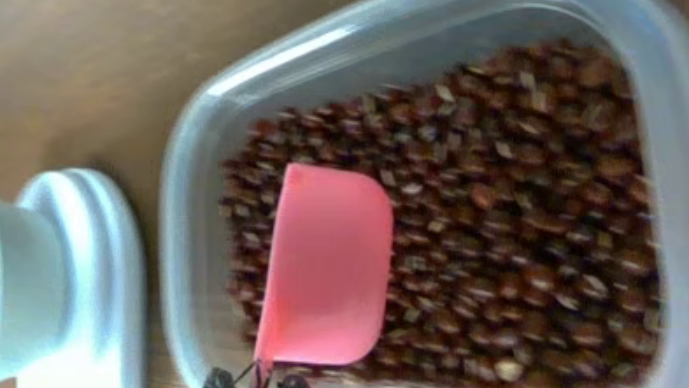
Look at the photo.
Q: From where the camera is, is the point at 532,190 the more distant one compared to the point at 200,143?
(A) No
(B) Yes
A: A
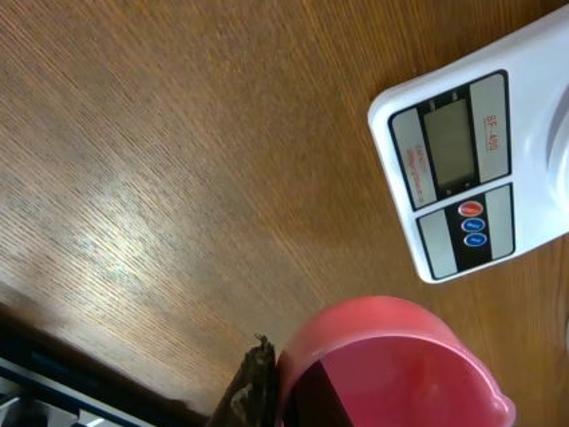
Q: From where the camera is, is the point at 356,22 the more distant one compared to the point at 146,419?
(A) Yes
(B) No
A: B
